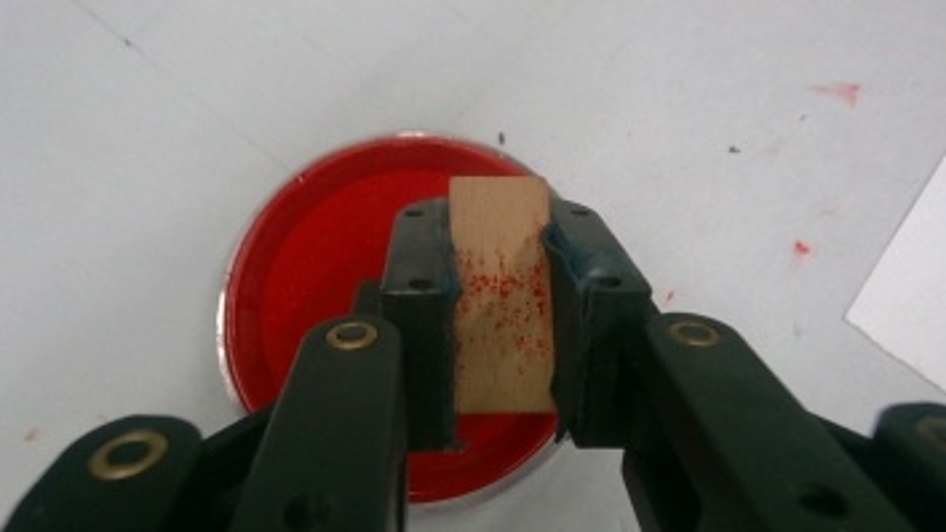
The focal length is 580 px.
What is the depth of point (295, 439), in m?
0.060
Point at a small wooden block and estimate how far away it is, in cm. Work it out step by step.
Pixel: (498, 204)
Edges: (499, 176), (503, 409)
Size in the image = √((503 − 499)² + (409 − 176)²) = 233 px
Real size ≈ 4.0 cm
Depth = focal length × real size / size in the image = 580 × 4.0 / 233 = 10.0 cm
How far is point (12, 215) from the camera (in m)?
0.136
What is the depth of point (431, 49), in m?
0.145
